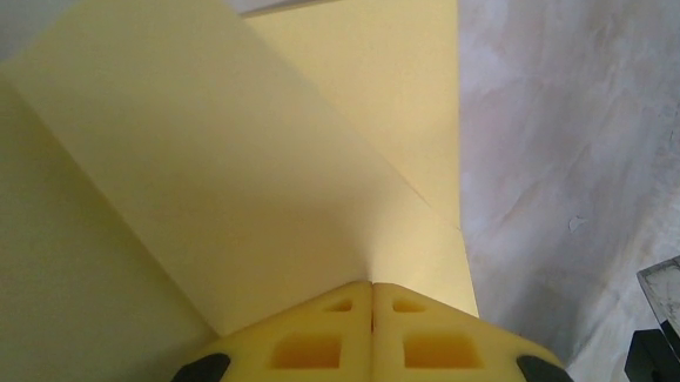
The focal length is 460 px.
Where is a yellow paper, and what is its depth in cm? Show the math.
Pixel: (264, 205)
Edges: (163, 267), (325, 102)
Size in pixels = √((325 - 163)² + (267 - 102)²) = 231 px
Physical size ≈ 3.4 cm
Depth = focal length · physical size / size in pixels = 460 · 3.4 / 231 = 6.8 cm
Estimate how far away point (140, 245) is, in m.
0.06
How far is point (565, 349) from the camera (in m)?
0.19
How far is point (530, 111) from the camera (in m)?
0.13
